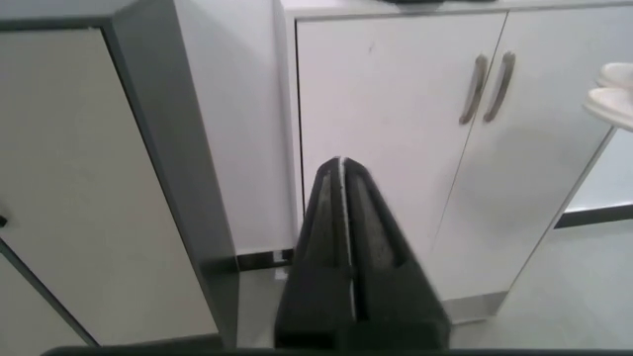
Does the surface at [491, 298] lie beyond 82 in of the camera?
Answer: Nope
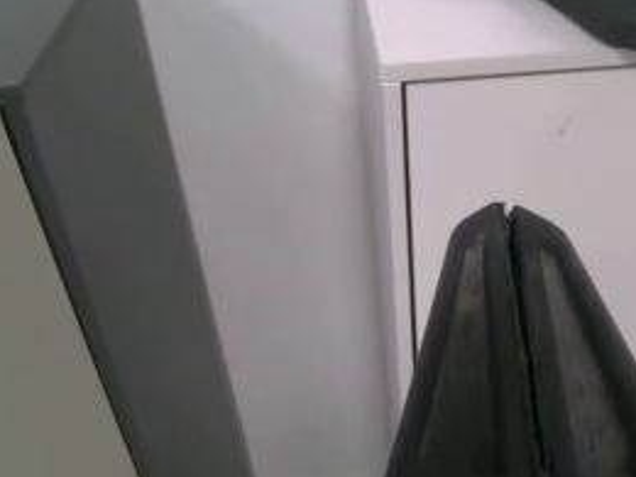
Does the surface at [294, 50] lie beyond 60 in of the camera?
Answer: Nope
